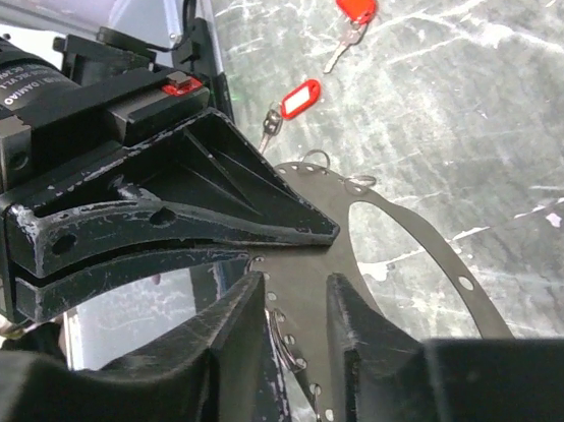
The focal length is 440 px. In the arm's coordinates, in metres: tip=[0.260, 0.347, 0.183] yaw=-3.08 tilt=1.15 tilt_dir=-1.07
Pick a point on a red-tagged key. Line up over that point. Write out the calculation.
Red-tagged key: pixel (302, 97)
Spot straight below the gripper: (497, 276)
Offset right in the picture ≈ -0.160 m
Offset up in the picture ≈ 0.156 m
Picture right, in the arm's axes = (cos(yaw), sin(yaw)) = (cos(-3.08), sin(-3.08)) = (-0.998, -0.062)
Picture up, in the arm's axes = (-sin(yaw), cos(yaw)) = (0.062, -0.998)
Move = offset right * picture right + offset up * picture up = -0.160 * (-0.998, -0.062) + 0.156 * (0.062, -0.998) = (0.169, -0.146) m
New position = tip + move = (0.260, 0.347) + (0.169, -0.146) = (0.429, 0.201) m
Distance to move = sqrt(0.169^2 + (-0.146)^2) = 0.223 m
Lined up before moving (within 0.02 m)? 0.223 >= 0.02, so no
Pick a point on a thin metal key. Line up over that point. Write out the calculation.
Thin metal key: pixel (353, 35)
Spot straight below the gripper: (497, 276)
Offset right in the picture ≈ -0.103 m
Offset up in the picture ≈ 0.193 m
Picture right, in the arm's axes = (cos(yaw), sin(yaw)) = (cos(-3.08), sin(-3.08)) = (-0.998, -0.062)
Picture up, in the arm's axes = (-sin(yaw), cos(yaw)) = (0.062, -0.998)
Move = offset right * picture right + offset up * picture up = -0.103 * (-0.998, -0.062) + 0.193 * (0.062, -0.998) = (0.115, -0.186) m
New position = tip + move = (0.260, 0.347) + (0.115, -0.186) = (0.375, 0.161) m
Distance to move = sqrt(0.115^2 + (-0.186)^2) = 0.219 m
Lined up before moving (within 0.02 m)? 0.219 >= 0.02, so no
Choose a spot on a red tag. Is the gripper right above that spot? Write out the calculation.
Red tag: pixel (356, 7)
Spot straight below the gripper: (497, 276)
Offset right in the picture ≈ -0.097 m
Offset up in the picture ≈ 0.212 m
Picture right, in the arm's axes = (cos(yaw), sin(yaw)) = (cos(-3.08), sin(-3.08)) = (-0.998, -0.062)
Picture up, in the arm's axes = (-sin(yaw), cos(yaw)) = (0.062, -0.998)
Move = offset right * picture right + offset up * picture up = -0.097 * (-0.998, -0.062) + 0.212 * (0.062, -0.998) = (0.110, -0.206) m
New position = tip + move = (0.260, 0.347) + (0.110, -0.206) = (0.370, 0.141) m
Distance to move = sqrt(0.110^2 + (-0.206)^2) = 0.234 m
Lined up (within 0.02 m)? 0.234 >= 0.02, so no
